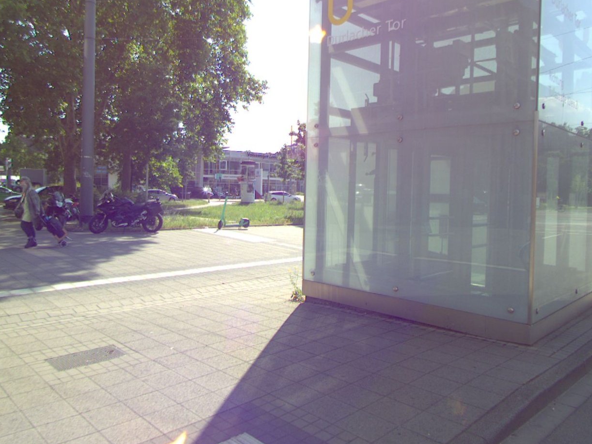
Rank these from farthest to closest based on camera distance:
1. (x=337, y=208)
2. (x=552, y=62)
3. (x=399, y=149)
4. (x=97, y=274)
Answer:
(x=97, y=274), (x=337, y=208), (x=399, y=149), (x=552, y=62)

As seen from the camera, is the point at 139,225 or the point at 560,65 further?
the point at 139,225

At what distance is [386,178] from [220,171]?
230ft

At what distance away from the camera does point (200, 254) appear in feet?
33.3

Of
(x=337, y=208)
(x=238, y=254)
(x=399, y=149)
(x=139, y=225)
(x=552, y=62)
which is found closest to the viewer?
(x=552, y=62)

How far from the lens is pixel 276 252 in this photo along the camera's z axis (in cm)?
1101

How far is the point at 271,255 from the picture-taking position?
35.2ft

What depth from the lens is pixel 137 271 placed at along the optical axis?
319 inches

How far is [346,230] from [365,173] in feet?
2.44

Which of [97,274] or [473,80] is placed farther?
[97,274]

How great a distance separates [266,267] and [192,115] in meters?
28.2

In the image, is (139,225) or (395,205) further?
(139,225)

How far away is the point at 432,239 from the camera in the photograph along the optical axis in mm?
5531

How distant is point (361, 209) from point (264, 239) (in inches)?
287

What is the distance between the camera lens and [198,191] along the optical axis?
220ft

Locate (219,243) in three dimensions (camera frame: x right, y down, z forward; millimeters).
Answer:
(-1899, 521, 11855)

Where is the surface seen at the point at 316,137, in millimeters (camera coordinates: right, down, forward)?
(276, -1084, 6491)

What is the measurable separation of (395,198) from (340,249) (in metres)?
1.00

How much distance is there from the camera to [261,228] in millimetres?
16014

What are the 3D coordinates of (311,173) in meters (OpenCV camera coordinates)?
(0.20, -0.63, 6.55)

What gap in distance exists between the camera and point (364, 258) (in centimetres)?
610

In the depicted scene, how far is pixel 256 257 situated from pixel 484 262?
5738 mm

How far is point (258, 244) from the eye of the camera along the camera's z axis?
1226 centimetres
